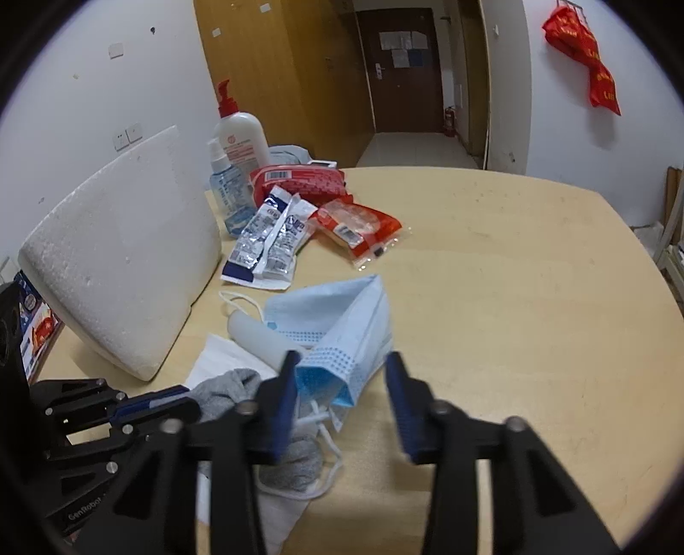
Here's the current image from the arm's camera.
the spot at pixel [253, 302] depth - 22.0 cm
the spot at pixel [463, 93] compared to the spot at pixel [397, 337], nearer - the spot at pixel [397, 337]
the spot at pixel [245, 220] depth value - 30.1 cm
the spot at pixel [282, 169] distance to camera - 28.6 cm
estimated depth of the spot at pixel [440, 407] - 7.5 cm
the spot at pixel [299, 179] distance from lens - 27.6 cm
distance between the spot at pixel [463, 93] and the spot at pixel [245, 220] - 322.2 cm
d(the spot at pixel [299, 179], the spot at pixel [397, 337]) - 20.7 cm
